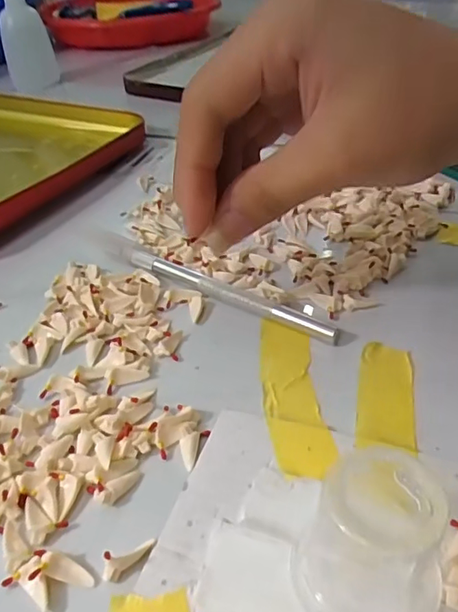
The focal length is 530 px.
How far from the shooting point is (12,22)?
493 mm

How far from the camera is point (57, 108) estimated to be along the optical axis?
0.430m

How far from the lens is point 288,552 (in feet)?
0.459

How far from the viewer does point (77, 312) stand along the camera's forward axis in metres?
0.234

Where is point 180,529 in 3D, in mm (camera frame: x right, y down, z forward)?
(-14, 65, 152)

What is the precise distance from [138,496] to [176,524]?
0.69 inches

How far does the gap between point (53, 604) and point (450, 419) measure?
0.452 ft

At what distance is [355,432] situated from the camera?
6.95 inches

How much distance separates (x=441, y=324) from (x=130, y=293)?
13.8 centimetres

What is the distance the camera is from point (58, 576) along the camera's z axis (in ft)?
0.465

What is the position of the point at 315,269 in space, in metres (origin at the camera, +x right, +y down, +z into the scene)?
(0.041, -0.017, 0.250)

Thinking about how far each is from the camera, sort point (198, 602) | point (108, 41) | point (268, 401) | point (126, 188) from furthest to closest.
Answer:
point (108, 41), point (126, 188), point (268, 401), point (198, 602)

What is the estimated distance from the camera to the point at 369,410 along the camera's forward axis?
0.185 m

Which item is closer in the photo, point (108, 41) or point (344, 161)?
point (344, 161)

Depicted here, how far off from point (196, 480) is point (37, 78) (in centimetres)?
47.0

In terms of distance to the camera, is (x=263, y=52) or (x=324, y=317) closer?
(x=263, y=52)

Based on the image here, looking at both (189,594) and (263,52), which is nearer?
(189,594)

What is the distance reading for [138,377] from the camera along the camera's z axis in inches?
7.98

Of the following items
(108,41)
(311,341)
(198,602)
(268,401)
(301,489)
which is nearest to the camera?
(198,602)

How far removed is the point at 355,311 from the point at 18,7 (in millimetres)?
435

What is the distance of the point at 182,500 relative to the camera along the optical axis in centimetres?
16.0

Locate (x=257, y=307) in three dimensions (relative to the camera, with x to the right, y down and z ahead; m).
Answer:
(0.013, 0.001, 0.230)

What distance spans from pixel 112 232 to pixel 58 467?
0.155 m
